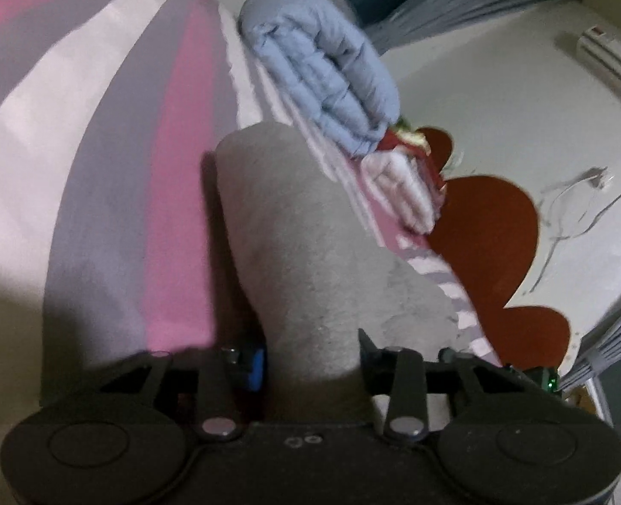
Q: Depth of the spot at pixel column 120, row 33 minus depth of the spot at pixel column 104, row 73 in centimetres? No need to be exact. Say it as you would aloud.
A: Four centimetres
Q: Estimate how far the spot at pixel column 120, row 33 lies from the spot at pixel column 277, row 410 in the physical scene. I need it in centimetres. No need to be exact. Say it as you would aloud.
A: Thirty-two centimetres
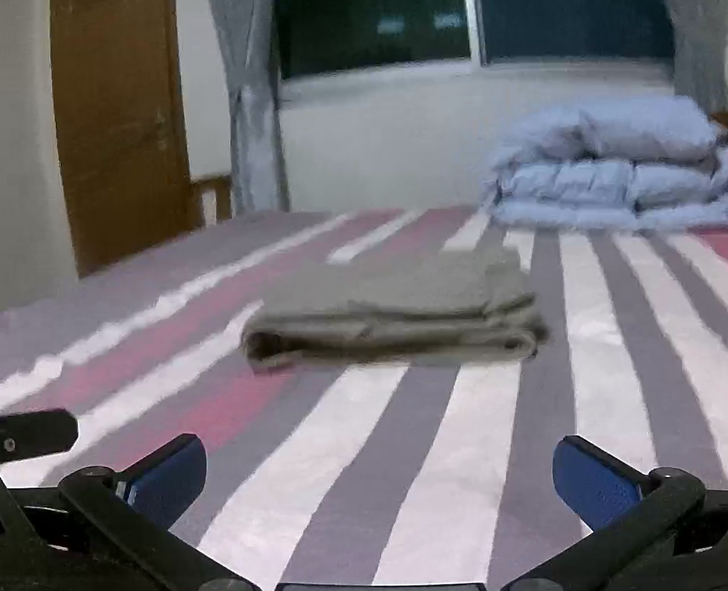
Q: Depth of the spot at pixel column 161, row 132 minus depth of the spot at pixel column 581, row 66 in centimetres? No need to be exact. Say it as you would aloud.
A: Forty-two centimetres
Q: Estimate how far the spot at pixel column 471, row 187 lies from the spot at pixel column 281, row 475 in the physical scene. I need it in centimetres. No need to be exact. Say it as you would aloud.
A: One hundred seventy-eight centimetres
